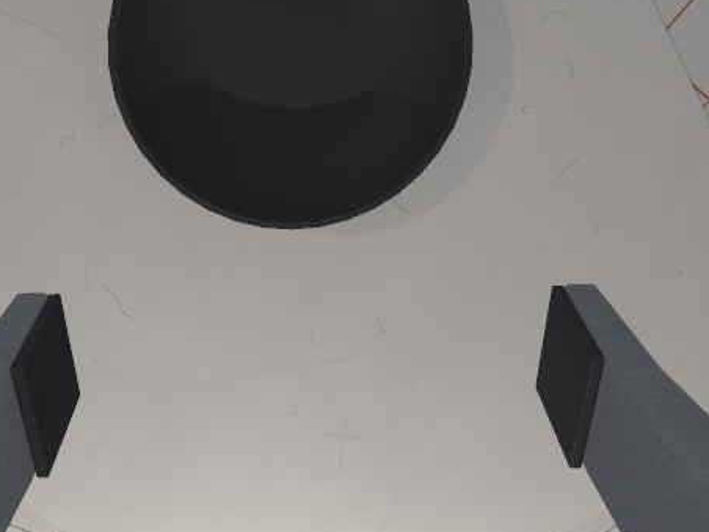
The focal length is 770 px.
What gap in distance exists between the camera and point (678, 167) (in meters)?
0.355

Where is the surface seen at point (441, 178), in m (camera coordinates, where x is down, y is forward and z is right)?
(-0.039, 0.345, 0.038)

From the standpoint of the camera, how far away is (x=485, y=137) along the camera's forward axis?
0.338 meters

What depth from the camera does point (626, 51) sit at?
327mm

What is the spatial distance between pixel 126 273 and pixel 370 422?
0.494 feet

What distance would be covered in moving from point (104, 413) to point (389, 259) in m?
0.166

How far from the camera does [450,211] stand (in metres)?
0.354

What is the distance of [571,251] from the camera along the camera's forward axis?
371 millimetres

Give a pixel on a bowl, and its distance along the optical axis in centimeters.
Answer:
(290, 51), 30.7 centimeters

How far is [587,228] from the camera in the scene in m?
0.366

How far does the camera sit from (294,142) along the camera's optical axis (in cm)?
32.4

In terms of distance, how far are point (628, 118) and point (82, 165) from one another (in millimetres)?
236

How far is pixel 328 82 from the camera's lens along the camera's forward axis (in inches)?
12.38

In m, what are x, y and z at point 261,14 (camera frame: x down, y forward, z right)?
(-0.098, 0.299, -0.036)
